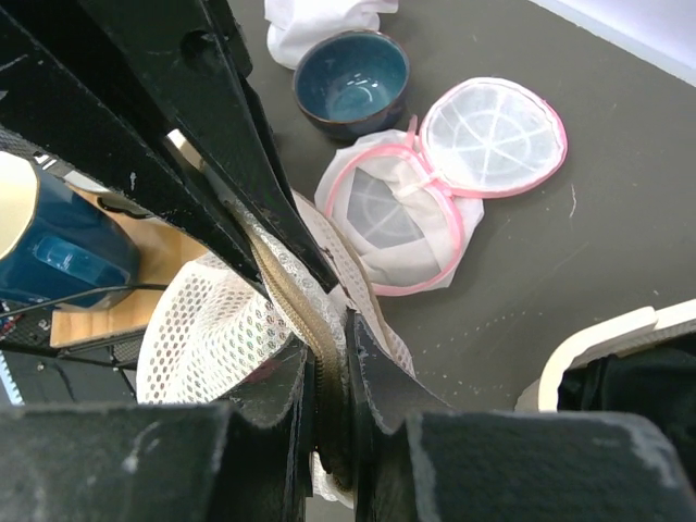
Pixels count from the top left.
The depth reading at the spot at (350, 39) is 0.521 metres.
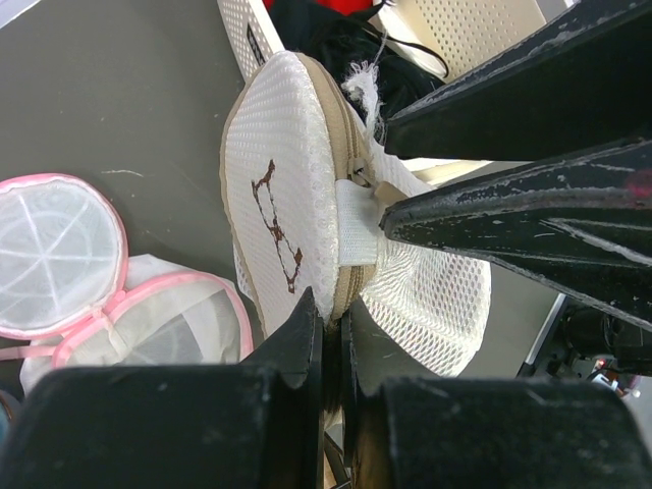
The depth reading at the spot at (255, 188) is 0.154 metres.
